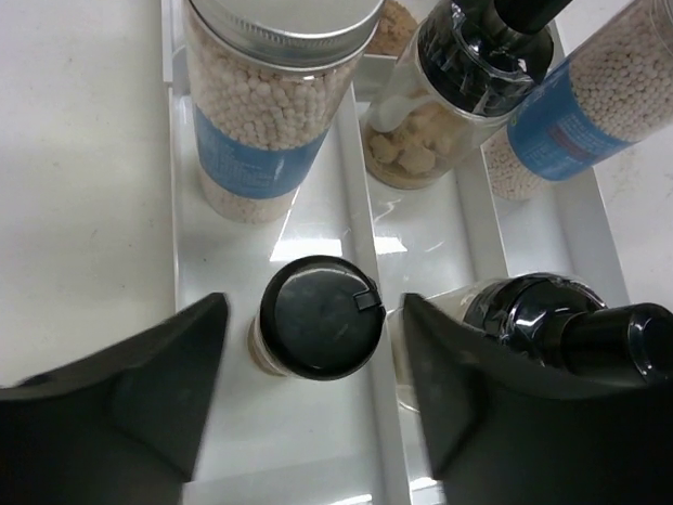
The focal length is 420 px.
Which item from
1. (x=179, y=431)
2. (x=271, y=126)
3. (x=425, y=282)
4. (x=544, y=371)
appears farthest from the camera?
(x=425, y=282)

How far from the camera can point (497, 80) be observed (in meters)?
0.179

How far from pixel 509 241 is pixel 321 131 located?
18.1 cm

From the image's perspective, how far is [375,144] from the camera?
255 millimetres

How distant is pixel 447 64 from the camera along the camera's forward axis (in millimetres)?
183

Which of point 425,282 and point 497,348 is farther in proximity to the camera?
point 425,282

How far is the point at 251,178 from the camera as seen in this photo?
18.5cm

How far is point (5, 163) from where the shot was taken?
0.222 metres

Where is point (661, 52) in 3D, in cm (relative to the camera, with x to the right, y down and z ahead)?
(13.4, -8.2, 17.6)

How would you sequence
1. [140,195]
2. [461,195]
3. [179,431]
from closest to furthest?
1. [179,431]
2. [140,195]
3. [461,195]

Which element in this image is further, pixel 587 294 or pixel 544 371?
pixel 587 294

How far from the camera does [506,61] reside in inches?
6.98

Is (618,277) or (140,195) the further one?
(618,277)

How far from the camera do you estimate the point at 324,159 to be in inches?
10.58

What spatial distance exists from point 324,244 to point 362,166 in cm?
5.1

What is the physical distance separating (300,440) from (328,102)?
0.557 ft

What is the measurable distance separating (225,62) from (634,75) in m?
0.177

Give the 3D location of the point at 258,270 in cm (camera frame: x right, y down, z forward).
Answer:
(-4.4, 1.0, 24.0)

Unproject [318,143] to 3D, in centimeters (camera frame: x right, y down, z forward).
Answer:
(-0.8, -4.5, 17.5)

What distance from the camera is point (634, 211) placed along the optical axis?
0.332 m

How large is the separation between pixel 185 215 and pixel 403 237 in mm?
132

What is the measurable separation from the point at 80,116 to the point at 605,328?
0.274 meters

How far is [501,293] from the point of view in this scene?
0.157 metres
